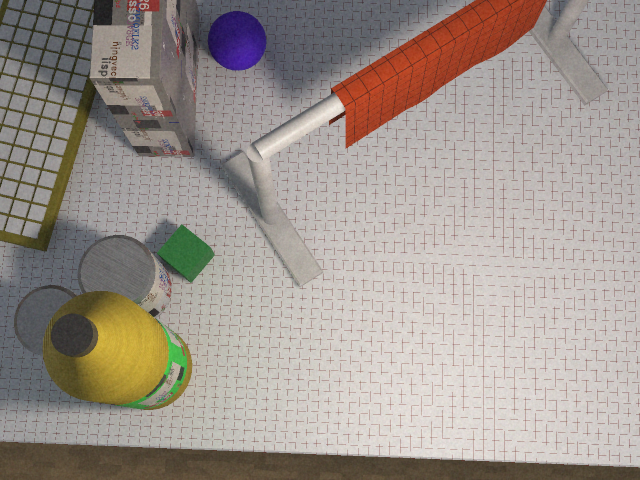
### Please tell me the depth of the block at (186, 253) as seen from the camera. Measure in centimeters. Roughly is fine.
93

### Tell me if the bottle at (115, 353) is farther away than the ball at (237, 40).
No

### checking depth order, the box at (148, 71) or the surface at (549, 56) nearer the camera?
box at (148, 71)

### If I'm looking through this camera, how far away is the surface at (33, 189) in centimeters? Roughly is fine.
97

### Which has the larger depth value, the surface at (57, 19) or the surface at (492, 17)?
surface at (57, 19)

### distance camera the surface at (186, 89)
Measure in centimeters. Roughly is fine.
93

